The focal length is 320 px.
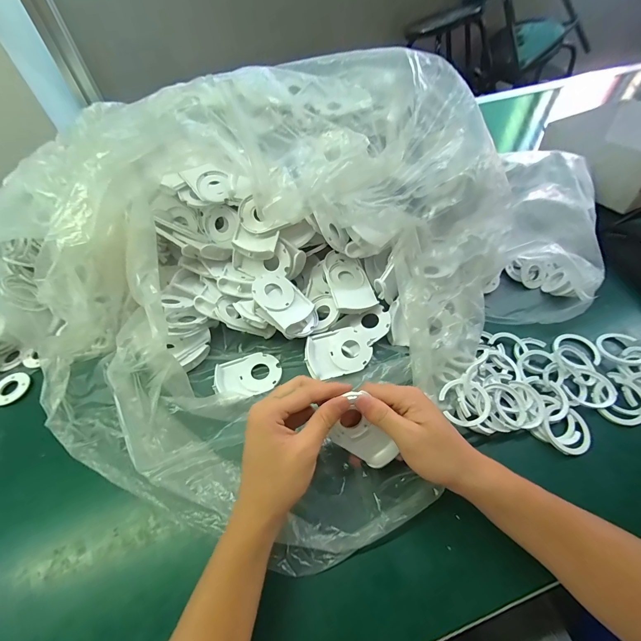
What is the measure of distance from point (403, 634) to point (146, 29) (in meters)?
2.304

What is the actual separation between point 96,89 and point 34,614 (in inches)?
33.57

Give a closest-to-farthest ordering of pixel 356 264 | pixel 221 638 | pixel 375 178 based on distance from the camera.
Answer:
pixel 221 638, pixel 375 178, pixel 356 264

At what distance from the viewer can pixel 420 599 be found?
0.274 m

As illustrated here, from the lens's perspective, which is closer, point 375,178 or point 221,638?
point 221,638

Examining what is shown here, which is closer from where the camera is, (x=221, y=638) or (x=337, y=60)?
(x=221, y=638)

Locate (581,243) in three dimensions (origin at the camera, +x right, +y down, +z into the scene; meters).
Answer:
(0.369, -0.108, 0.450)

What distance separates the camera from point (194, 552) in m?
0.296

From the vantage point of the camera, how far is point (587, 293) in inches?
15.87

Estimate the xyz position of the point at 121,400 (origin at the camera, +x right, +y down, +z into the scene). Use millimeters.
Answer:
(-207, 82, 330)

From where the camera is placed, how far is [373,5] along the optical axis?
157.8 cm

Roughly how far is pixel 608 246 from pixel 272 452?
0.556 m

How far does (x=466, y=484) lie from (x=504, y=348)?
0.734 feet

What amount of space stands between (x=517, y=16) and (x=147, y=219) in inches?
82.38

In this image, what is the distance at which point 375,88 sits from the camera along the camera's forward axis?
47.1cm

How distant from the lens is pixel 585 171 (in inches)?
19.83

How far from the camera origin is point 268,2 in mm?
1806

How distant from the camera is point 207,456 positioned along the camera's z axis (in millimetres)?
335

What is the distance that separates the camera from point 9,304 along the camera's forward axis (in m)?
0.418

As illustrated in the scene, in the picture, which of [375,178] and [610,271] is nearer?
[375,178]

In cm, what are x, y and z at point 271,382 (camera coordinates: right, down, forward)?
(-6.0, 7.7, 39.6)

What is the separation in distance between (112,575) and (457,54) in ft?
7.330

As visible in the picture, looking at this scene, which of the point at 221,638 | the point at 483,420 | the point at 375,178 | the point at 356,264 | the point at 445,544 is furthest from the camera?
the point at 356,264
